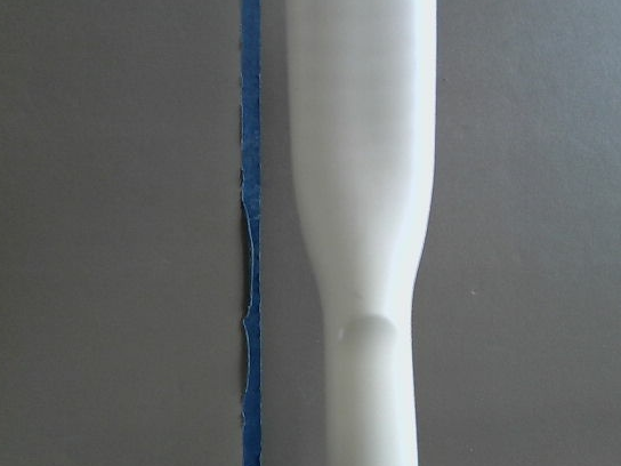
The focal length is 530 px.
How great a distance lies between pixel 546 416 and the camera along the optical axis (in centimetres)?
30.4

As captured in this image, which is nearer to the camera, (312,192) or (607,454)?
(312,192)

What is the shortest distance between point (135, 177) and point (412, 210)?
0.189 metres

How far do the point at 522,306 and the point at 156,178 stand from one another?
0.212 metres

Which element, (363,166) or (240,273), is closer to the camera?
(363,166)

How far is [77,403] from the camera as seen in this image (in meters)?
0.285

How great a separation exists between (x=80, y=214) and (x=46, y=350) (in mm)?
74

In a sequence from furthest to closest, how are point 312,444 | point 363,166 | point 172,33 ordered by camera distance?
point 312,444 → point 172,33 → point 363,166

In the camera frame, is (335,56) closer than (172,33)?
Yes

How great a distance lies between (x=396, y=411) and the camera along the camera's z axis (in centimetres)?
12.1

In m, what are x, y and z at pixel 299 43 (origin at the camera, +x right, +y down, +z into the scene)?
(-0.003, -0.048, 0.132)

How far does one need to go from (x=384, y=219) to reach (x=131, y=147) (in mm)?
189

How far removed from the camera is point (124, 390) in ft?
0.940

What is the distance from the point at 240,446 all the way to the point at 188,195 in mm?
140

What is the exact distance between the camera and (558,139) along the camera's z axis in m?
0.287

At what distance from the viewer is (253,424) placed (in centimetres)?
29.3

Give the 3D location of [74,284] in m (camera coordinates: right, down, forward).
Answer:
(-0.123, 0.027, 0.279)

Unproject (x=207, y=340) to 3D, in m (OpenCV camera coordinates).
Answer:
(-0.056, 0.058, 0.287)

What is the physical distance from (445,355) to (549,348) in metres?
0.061

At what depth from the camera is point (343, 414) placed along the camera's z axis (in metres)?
0.122

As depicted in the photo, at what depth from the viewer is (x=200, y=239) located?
0.281 m

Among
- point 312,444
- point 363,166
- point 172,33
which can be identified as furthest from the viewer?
point 312,444

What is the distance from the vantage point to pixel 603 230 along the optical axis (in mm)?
294
